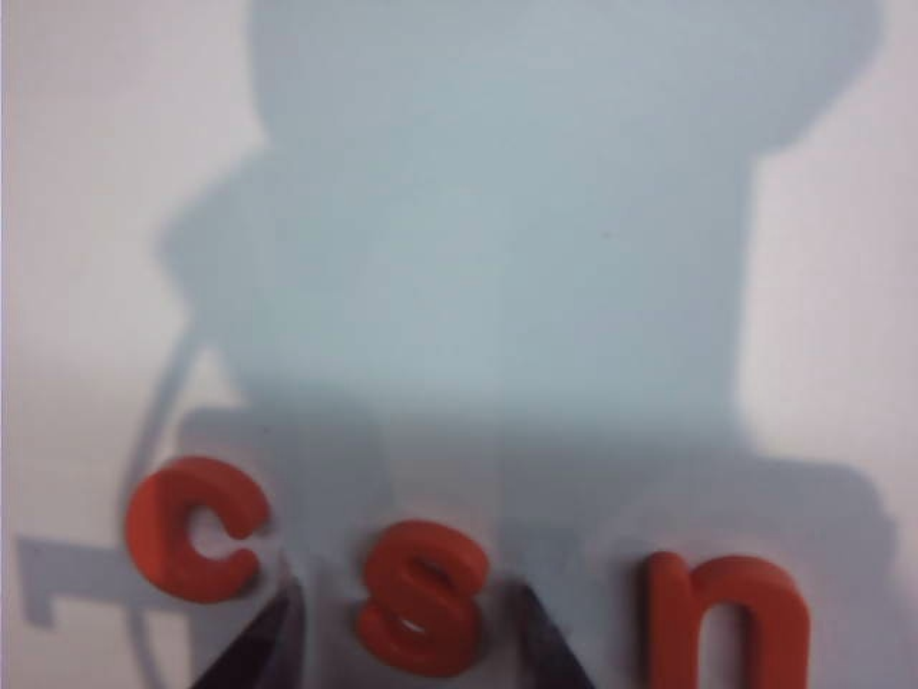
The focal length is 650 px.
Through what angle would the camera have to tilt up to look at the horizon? 74°
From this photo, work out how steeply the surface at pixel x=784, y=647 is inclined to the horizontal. 1°
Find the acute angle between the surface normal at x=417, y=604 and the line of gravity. 4°
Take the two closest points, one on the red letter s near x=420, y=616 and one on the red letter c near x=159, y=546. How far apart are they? 18 millimetres
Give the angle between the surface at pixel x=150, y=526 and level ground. 10°
